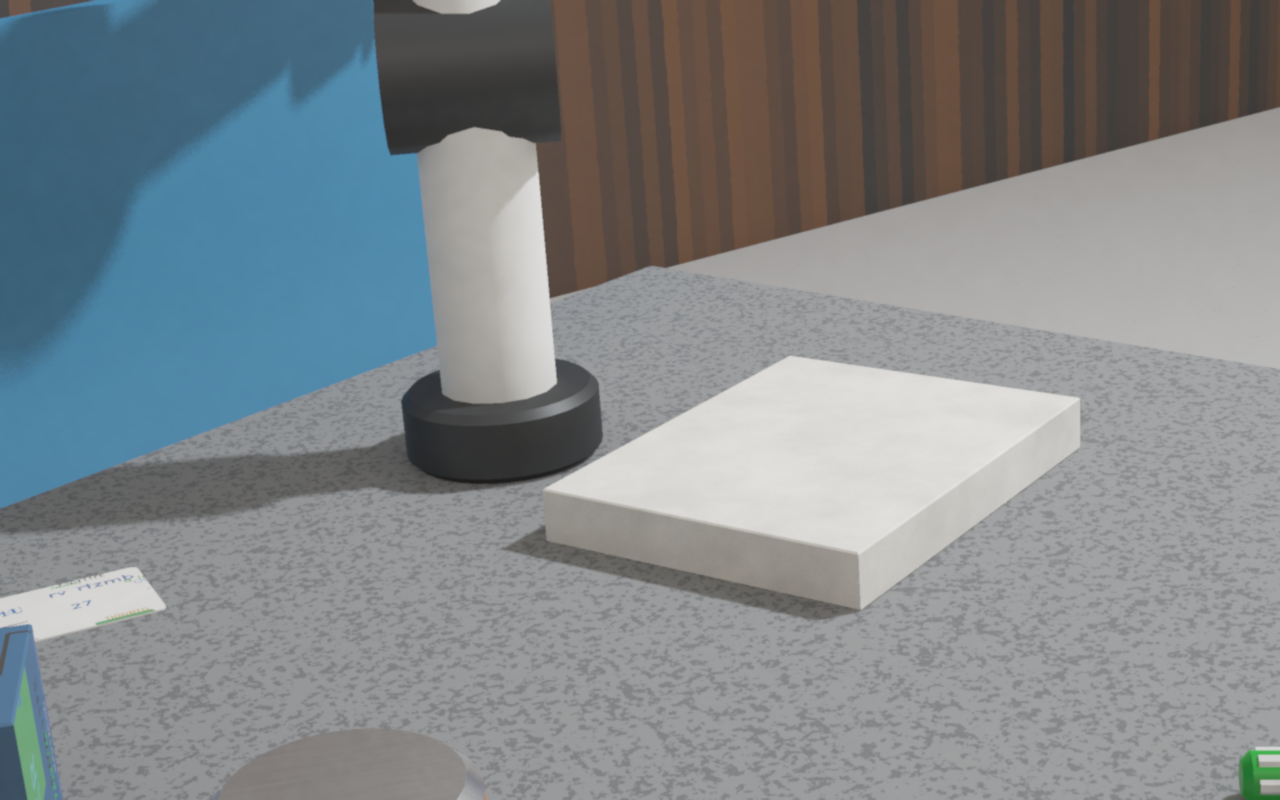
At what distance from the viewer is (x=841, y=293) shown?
3807 millimetres

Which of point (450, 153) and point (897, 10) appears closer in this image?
point (450, 153)

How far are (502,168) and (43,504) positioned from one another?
0.28m

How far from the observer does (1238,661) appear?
0.79 m

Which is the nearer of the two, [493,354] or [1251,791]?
[1251,791]

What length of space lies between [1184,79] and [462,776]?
4.53 m

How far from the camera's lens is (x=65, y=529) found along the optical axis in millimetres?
1007

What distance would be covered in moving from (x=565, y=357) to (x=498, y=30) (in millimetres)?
275

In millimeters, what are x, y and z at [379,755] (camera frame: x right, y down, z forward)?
(-62, 85, 513)

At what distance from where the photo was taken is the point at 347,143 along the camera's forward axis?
4.295 feet

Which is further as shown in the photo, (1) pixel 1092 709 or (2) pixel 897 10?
(2) pixel 897 10

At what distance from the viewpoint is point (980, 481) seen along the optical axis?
931 mm

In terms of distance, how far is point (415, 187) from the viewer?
1357 mm

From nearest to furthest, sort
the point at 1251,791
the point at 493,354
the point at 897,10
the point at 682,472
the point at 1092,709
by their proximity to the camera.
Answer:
the point at 1251,791, the point at 1092,709, the point at 682,472, the point at 493,354, the point at 897,10

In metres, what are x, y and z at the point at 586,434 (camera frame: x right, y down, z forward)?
(-0.026, 0.017, 1.036)

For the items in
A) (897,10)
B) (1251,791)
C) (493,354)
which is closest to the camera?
(1251,791)

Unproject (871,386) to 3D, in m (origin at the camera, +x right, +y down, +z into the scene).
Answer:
(0.112, -0.007, 1.040)

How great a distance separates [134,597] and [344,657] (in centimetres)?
12.3

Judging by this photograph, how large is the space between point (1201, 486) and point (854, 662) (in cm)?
22.9

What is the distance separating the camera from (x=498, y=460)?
1.01 m

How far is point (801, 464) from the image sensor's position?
0.95 m

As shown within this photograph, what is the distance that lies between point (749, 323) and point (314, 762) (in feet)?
2.47

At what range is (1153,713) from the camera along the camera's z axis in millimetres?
761
